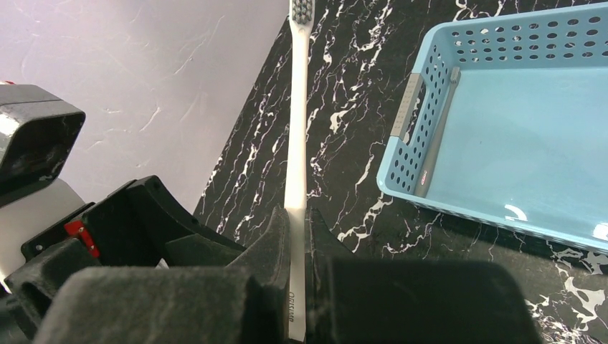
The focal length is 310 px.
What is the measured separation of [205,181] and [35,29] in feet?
1.207

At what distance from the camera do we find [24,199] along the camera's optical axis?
139 millimetres

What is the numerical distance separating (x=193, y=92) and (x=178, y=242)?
1.728 ft

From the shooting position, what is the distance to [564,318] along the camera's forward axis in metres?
0.278

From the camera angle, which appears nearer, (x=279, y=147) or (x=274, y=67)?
(x=279, y=147)

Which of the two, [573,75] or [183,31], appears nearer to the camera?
[573,75]

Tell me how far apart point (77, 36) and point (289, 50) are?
1.207ft

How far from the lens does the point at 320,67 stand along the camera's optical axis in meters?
0.576

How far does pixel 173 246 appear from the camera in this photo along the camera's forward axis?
185mm

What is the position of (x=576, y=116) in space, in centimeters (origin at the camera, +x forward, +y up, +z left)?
(31.9, 6.1, -28.2)

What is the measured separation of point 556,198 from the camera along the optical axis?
30.6 cm

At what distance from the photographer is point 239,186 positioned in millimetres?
603

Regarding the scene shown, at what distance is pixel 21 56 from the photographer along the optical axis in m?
0.451

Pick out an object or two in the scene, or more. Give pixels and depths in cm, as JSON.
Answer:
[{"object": "thin grey stick", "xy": [433, 152], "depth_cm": 39.2}, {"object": "long white toothbrush", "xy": [297, 107], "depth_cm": 13.2}, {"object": "light-blue perforated plastic basket", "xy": [459, 50], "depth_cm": 37.7}]

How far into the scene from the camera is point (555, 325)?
11.02 inches

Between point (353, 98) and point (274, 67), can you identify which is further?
point (274, 67)

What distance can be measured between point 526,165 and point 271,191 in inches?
14.54

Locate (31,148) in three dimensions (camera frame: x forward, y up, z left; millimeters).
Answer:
(127, 11, 113)
